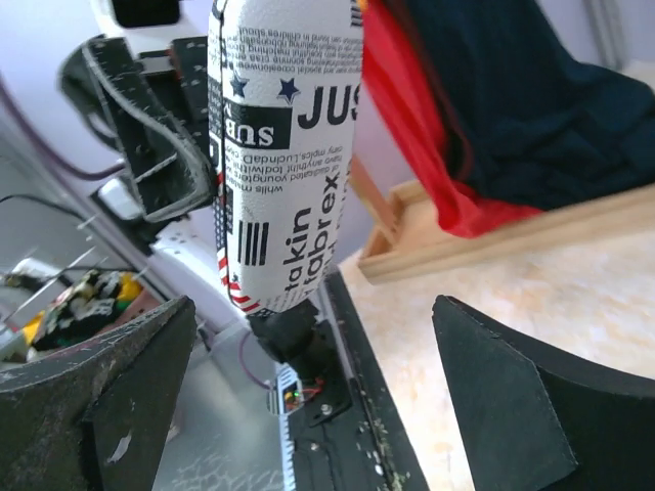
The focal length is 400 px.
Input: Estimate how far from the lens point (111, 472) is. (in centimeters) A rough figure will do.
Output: Roughly 9 centimeters from the viewpoint.
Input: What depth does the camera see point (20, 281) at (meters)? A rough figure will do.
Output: I'd estimate 1.15 meters.
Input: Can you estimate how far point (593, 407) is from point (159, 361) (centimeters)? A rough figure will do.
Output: Approximately 10 centimeters.
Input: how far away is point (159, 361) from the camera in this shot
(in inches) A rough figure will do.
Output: It's about 4 inches away.
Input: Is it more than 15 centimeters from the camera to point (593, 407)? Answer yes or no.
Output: no
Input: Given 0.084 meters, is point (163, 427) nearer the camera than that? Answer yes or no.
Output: no
